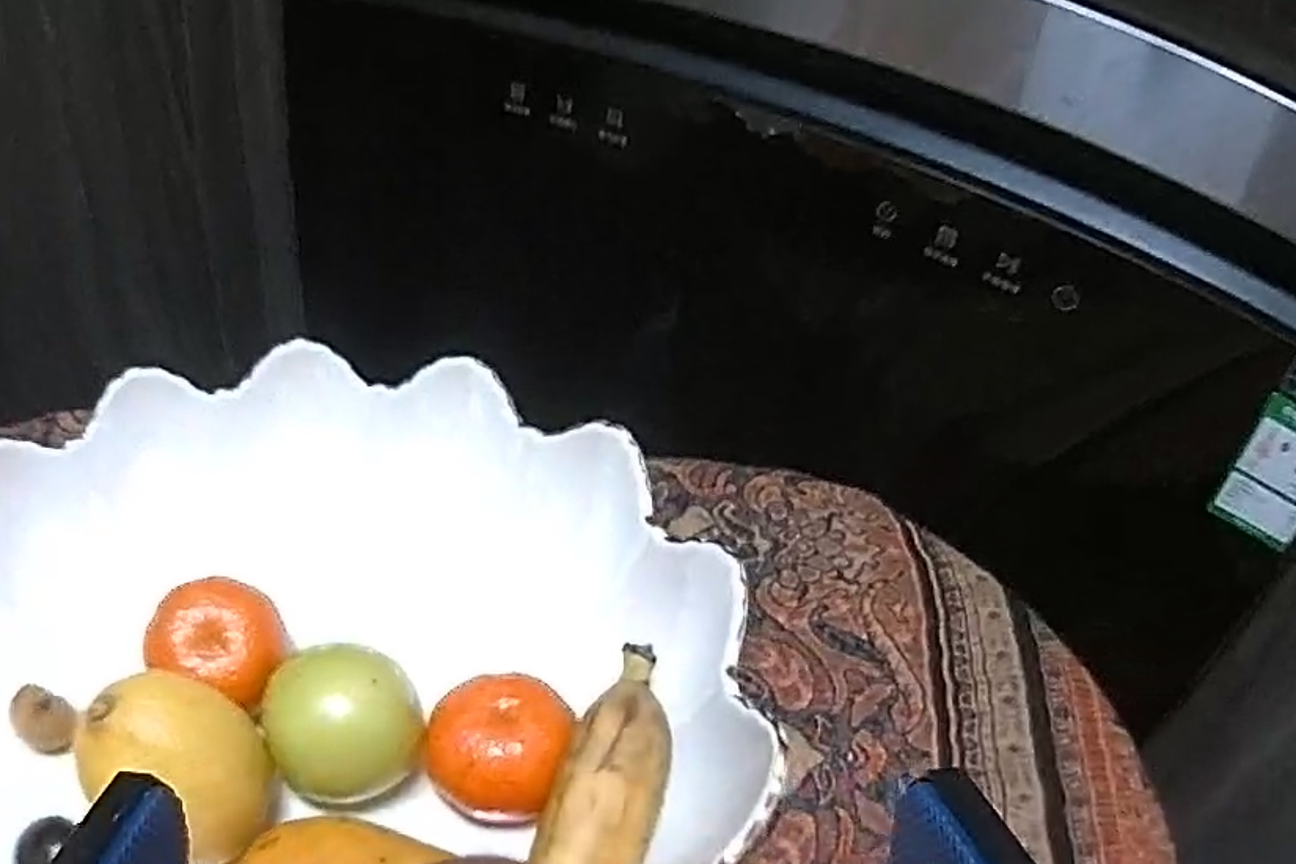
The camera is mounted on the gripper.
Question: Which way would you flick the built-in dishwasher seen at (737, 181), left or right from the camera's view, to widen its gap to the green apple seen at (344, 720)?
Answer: right

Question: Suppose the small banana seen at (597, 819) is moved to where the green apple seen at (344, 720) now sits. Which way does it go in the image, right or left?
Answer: left

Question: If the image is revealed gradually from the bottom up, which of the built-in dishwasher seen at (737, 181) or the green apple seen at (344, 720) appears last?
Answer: the built-in dishwasher

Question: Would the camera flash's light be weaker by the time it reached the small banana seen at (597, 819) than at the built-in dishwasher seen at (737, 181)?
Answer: no

